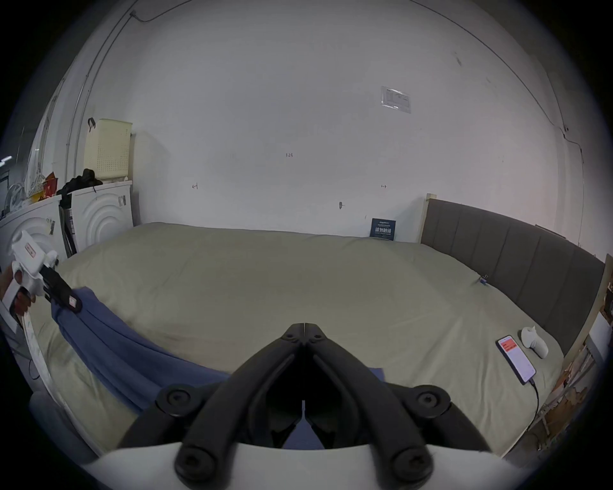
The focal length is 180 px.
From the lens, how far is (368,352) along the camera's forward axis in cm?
29.1

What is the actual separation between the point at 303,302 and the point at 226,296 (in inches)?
7.76

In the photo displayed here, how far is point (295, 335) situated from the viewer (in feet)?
0.299

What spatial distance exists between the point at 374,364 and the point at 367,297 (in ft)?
0.720

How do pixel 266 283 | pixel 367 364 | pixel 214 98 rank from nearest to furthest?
pixel 367 364, pixel 266 283, pixel 214 98

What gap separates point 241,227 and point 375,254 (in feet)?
2.686

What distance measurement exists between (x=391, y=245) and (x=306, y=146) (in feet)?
2.472

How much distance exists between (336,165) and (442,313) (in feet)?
3.057

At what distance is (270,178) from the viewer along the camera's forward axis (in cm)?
102.9

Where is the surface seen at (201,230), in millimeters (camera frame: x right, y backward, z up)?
(-638, -979, 88)

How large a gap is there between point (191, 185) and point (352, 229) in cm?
111.8

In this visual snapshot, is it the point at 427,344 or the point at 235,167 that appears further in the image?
the point at 235,167

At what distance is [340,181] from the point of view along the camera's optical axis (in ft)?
3.409

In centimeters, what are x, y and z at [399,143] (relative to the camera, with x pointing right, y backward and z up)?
(59.5, -95.2, 65.5)

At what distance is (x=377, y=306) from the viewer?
42.7 cm

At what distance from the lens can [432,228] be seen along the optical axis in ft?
3.042

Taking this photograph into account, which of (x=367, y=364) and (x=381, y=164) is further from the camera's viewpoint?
(x=381, y=164)

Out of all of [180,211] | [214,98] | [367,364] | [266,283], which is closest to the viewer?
[367,364]

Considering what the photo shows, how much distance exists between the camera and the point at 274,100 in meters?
0.865

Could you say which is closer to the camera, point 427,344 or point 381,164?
point 427,344

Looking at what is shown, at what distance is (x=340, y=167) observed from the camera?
3.321 feet

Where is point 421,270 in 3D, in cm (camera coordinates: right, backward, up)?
(45.3, -62.2, -9.9)

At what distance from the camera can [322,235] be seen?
1.080 metres
